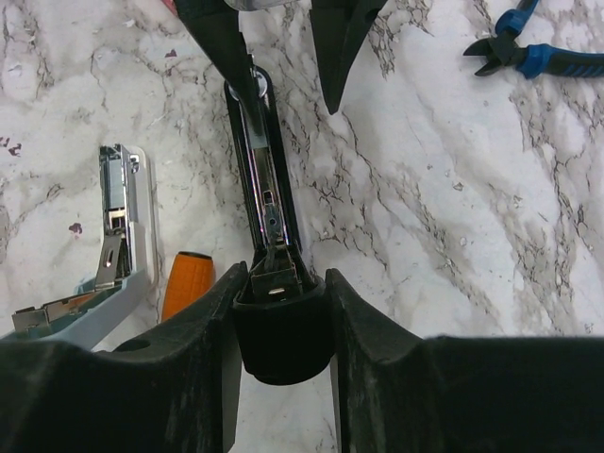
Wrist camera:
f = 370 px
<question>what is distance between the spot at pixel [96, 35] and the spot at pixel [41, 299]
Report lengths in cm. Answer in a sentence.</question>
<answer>The straight-line distance between the spot at pixel [96, 35] and the spot at pixel [41, 299] is 20.9 cm.</answer>
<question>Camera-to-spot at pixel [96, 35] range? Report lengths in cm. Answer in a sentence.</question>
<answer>The estimated depth of the spot at pixel [96, 35] from the camera is 29.4 cm.</answer>
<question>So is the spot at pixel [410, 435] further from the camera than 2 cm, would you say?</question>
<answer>Yes</answer>
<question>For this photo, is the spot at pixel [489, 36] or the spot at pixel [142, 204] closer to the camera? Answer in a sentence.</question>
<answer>Comparing the spot at pixel [489, 36] and the spot at pixel [142, 204], the smaller distance from the camera belongs to the spot at pixel [142, 204].</answer>
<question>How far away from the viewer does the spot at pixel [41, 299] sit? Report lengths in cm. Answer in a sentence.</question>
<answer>The distance from the camera to the spot at pixel [41, 299] comes out to 24.7 cm.</answer>
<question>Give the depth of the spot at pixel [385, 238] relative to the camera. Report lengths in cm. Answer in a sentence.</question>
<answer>Looking through the camera, the spot at pixel [385, 238] is about 26.3 cm away.</answer>
